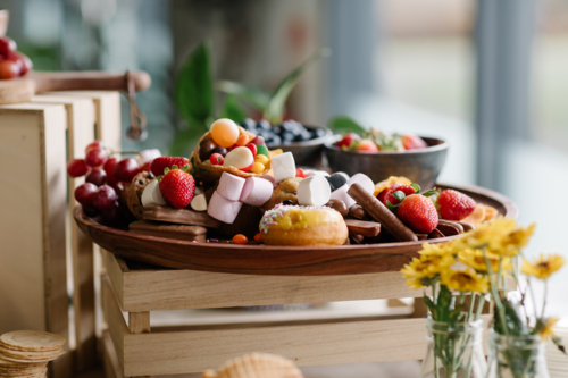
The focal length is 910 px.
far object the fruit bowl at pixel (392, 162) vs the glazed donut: the fruit bowl
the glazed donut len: 7.6 centimetres
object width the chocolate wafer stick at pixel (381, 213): 1.5 centimetres
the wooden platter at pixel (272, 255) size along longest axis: 36.2 centimetres
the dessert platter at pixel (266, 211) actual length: 40.9 centimetres
